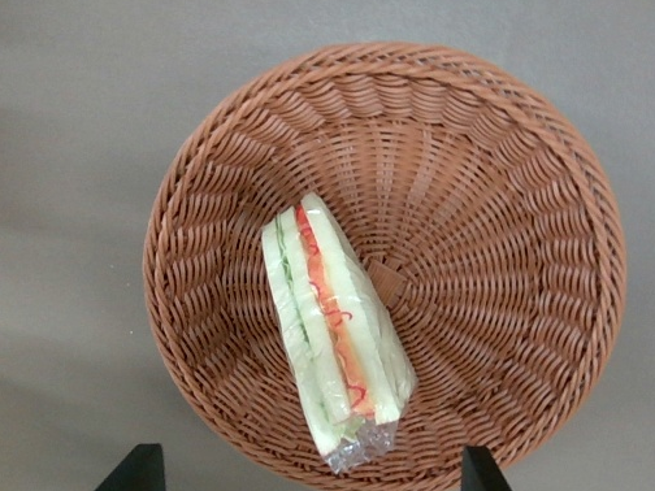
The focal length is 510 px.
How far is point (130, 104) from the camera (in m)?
0.33
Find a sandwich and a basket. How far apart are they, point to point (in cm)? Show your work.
Sandwich: at (334, 324), depth ≈ 27.4 cm
Basket: at (508, 233), depth ≈ 33.0 cm
Difference in the image plane ≈ 12.5 cm
Depth difference = 33.0 - 27.4 = 5.6 cm
Straight-line distance = √(difference in the image plane² + depth difference²) = √(12.5² + 5.6²) = 13.7 cm
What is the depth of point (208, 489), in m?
0.43
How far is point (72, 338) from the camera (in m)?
0.39
